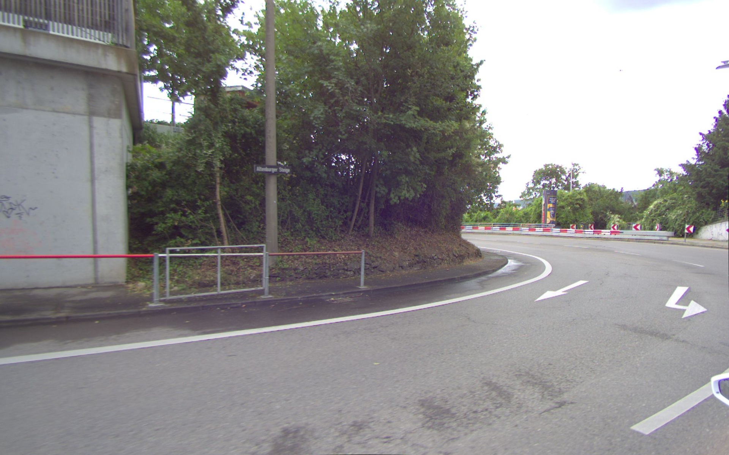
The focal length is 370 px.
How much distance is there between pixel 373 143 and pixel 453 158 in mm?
5544

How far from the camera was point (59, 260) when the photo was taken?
24.3 ft

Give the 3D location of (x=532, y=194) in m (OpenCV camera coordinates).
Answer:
(22.90, -4.76, 51.96)

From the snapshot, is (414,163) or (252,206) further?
(414,163)

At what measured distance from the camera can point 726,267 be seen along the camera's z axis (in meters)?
14.2

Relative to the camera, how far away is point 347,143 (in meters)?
11.6

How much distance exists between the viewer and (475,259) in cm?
1759

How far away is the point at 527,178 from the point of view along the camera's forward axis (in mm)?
59069

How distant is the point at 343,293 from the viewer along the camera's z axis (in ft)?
29.4

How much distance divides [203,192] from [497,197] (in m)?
54.0

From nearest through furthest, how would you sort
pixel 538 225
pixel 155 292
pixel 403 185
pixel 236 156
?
pixel 155 292 → pixel 236 156 → pixel 403 185 → pixel 538 225

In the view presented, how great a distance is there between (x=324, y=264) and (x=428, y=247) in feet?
18.6

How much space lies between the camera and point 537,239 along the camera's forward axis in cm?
3342

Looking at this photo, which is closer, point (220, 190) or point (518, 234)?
point (220, 190)

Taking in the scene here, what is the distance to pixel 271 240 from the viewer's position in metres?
10.5

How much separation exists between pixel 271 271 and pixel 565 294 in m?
7.20

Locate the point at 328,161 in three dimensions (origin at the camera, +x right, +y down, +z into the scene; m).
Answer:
(-1.26, -2.15, 12.15)

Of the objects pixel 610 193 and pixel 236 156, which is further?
pixel 610 193

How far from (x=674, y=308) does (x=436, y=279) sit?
227 inches

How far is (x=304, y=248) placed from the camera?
1052 centimetres

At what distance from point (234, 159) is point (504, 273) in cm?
978

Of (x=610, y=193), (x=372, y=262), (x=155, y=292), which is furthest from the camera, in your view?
(x=610, y=193)

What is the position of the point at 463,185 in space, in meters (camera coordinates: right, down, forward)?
(5.14, -2.32, 20.09)
